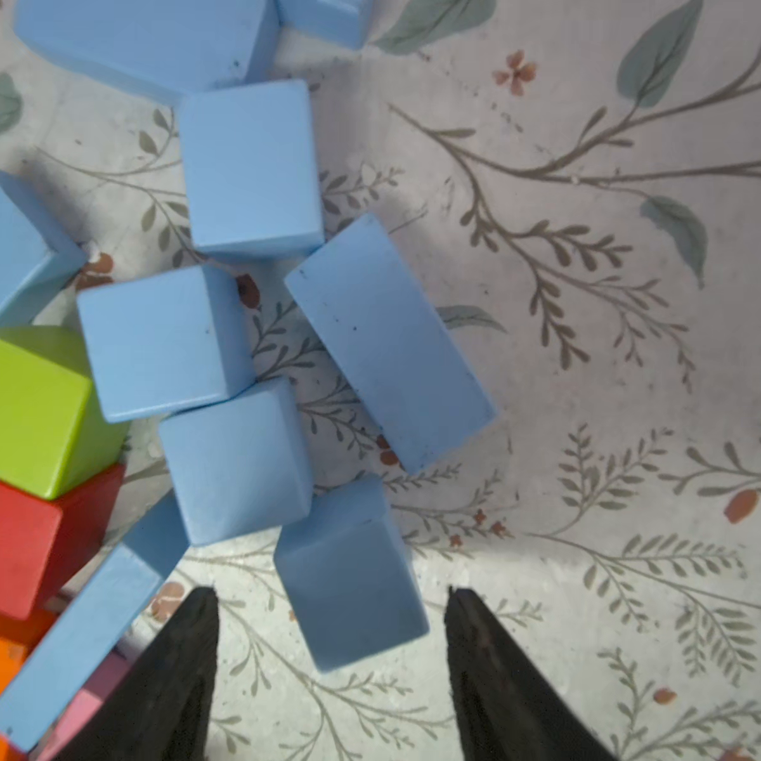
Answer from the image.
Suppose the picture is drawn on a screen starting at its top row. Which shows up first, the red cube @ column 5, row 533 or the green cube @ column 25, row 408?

the green cube

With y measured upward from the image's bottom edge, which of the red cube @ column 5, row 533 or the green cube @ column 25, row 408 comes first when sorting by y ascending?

the red cube

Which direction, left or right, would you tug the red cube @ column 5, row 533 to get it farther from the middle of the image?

left

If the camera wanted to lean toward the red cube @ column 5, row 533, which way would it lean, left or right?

left

